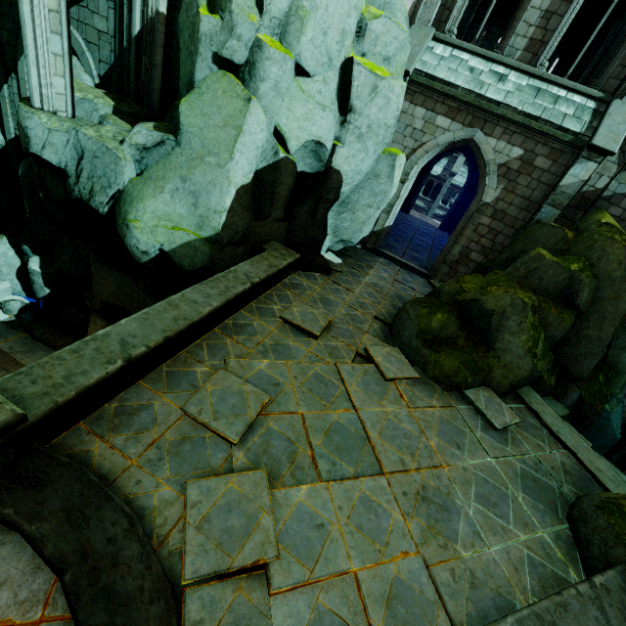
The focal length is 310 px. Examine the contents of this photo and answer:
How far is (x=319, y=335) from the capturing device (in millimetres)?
7406

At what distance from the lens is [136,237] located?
7762 millimetres

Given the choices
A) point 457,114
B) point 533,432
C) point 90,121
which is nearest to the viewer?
point 533,432

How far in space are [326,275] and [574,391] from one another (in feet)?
26.7

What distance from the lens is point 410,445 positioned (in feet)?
18.5

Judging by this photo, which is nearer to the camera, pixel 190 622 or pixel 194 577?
pixel 190 622

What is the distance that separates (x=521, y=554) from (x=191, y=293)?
6.88 m

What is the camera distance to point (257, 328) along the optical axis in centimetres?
694

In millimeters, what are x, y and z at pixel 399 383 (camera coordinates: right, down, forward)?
(1915, 1569, 6926)

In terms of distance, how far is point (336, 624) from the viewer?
11.0ft

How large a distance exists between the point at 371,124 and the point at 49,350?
1500cm

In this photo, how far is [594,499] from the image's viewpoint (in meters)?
5.49

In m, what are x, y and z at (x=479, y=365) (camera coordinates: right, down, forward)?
(4.14, 1.30, 7.77)

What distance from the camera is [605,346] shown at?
359 inches

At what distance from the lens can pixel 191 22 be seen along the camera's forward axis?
7.02 metres

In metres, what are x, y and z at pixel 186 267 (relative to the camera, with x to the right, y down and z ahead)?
(-3.14, -1.13, 7.75)

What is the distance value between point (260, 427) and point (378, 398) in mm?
2551

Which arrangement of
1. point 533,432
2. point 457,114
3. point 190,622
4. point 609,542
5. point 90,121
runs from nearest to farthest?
point 190,622 → point 609,542 → point 533,432 → point 90,121 → point 457,114

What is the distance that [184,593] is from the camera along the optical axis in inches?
125

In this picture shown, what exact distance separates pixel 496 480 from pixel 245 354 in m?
5.21

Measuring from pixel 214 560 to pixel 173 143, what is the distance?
8.23 meters

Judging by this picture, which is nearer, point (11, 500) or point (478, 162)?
point (11, 500)

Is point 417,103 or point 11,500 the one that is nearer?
point 11,500
